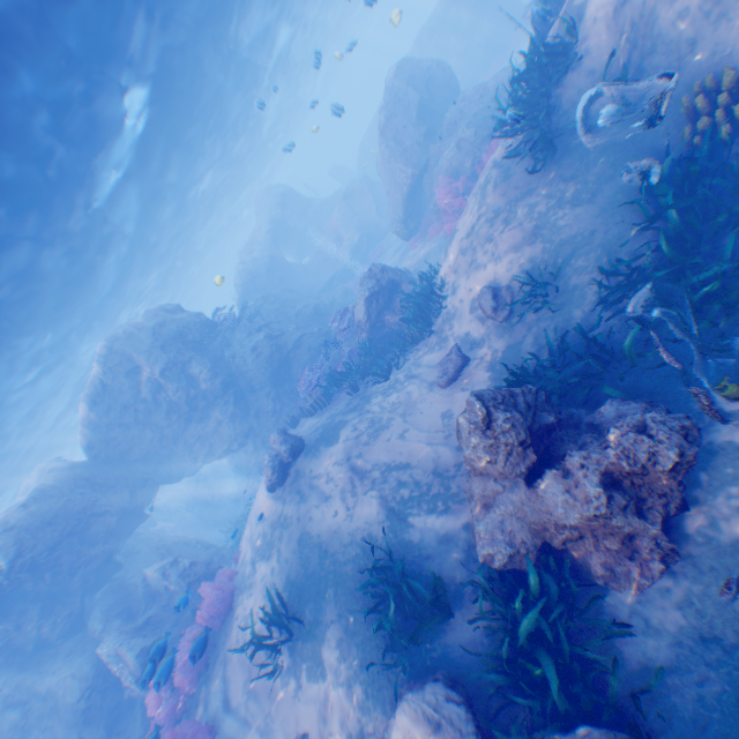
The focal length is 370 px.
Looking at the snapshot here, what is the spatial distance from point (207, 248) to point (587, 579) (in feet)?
141

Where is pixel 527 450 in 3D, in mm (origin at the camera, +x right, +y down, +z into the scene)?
(2329, 1203, 5461)

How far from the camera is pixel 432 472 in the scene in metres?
8.26

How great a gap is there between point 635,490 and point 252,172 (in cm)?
4350

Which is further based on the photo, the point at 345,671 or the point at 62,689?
the point at 62,689

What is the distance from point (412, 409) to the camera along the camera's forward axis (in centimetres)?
1022

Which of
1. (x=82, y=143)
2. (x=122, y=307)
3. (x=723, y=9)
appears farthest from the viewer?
(x=122, y=307)

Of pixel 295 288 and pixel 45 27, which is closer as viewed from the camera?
pixel 45 27

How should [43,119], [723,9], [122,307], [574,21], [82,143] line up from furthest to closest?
[122,307]
[82,143]
[43,119]
[574,21]
[723,9]

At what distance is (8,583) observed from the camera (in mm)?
11016

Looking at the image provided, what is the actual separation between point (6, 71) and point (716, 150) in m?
14.6

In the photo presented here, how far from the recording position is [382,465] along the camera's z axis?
9211 mm

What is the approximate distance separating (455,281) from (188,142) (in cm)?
1749

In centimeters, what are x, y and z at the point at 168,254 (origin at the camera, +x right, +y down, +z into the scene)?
(-1506, -859, 2762)

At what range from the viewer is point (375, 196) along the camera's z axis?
31.9m

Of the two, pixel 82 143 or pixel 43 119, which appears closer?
pixel 43 119

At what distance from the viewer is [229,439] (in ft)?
57.8

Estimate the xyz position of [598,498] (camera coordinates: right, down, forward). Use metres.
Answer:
(2.80, 1.57, 4.51)

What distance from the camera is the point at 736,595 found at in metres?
3.96

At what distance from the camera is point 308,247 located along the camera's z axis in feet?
121

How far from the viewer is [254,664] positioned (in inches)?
330

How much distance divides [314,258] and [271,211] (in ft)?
18.0

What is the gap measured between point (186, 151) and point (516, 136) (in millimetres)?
17905
